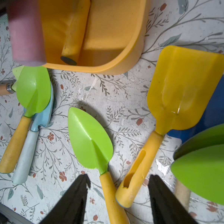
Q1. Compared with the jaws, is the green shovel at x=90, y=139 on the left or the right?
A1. Left

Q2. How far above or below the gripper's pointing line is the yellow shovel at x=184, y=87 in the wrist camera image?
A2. Up: 43 millimeters

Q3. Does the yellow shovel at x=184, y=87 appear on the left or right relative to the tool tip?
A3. Right

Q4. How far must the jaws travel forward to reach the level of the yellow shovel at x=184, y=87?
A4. 86 millimeters

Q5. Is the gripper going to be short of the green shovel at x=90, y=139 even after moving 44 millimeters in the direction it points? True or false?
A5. True

